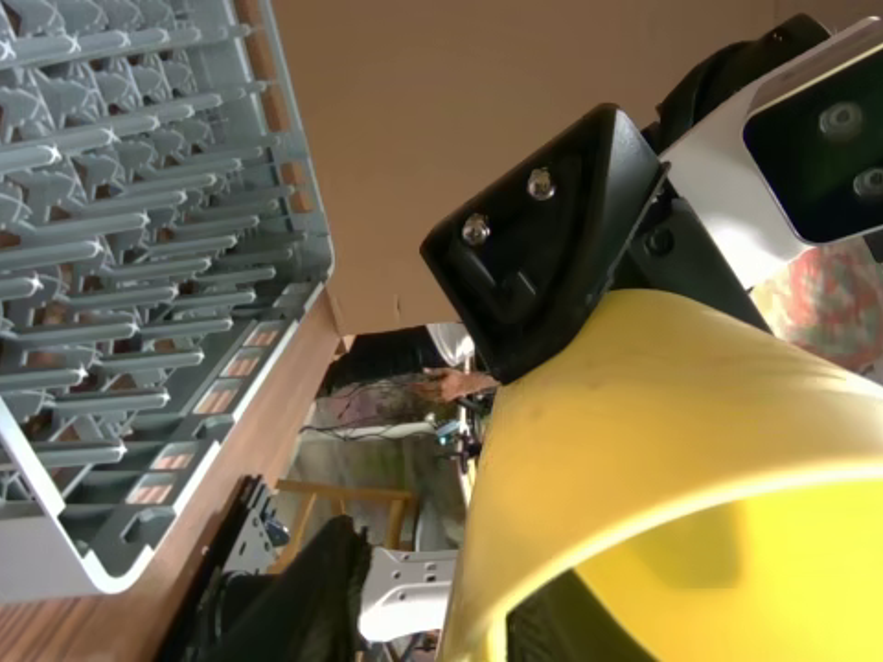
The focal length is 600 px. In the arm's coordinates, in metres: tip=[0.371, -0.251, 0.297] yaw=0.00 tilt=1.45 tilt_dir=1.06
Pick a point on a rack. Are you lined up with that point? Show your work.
Rack: pixel (65, 276)
Where the gripper would land if lowered straight down: left of the image
Gap right in the image ≈ 0.159 m
Gap up in the image ≈ 0.234 m
Image right, in the arm's axes = (cos(yaw), sin(yaw)) = (cos(0.00), sin(0.00)) = (1.000, 0.000)
Image up, in the arm's axes = (-sin(yaw), cos(yaw)) = (0.000, 1.000)
Move = gap right × image right + gap up × image up = 0.159 × (1.000, 0.000) + 0.234 × (0.000, 1.000) = (0.159, 0.234) m
New position = tip + move = (0.371, -0.251) + (0.159, 0.234) = (0.530, -0.017) m
Distance to move = √(0.159² + 0.234²) = 0.283 m
Lined up (within 0.02 m)? 0.283 ≥ 0.02, so no
